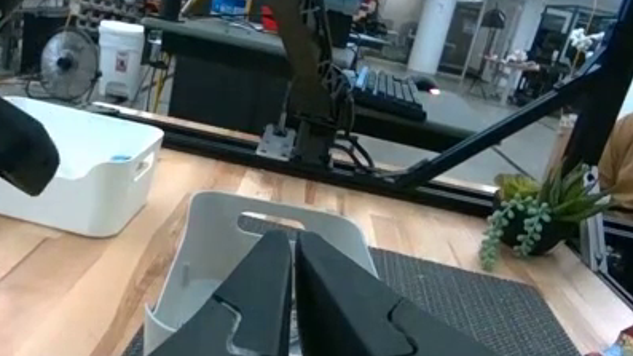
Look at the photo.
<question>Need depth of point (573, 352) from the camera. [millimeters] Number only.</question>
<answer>597</answer>
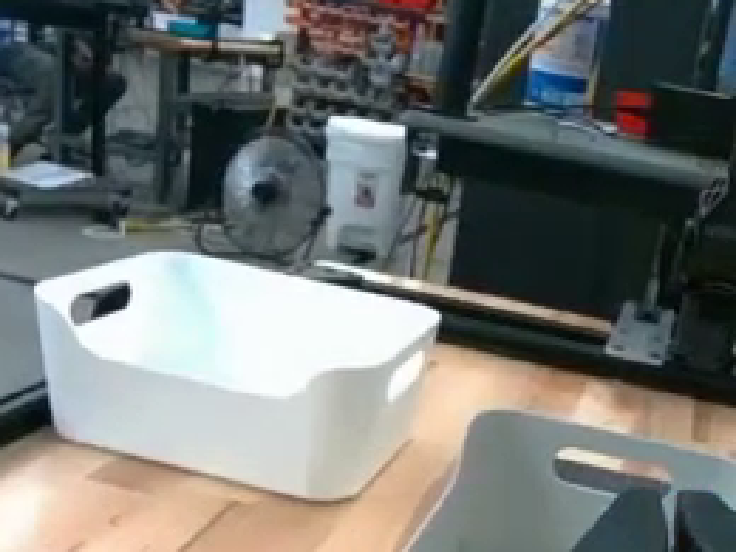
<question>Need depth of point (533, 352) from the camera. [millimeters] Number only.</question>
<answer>944</answer>
